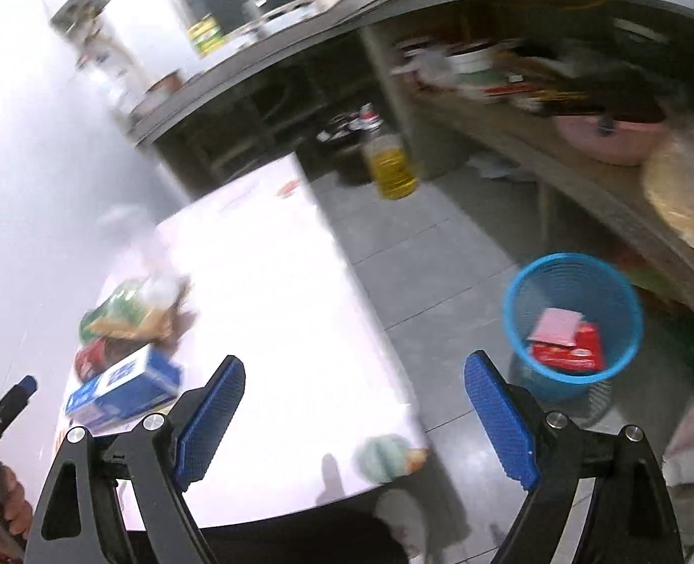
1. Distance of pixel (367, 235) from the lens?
110.2 centimeters
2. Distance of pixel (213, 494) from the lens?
17.0 centimeters
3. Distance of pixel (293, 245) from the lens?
34.0 centimeters
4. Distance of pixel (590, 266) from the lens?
43.2 centimeters
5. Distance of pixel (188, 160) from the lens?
136.0 centimeters
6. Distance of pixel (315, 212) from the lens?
36.9 centimeters
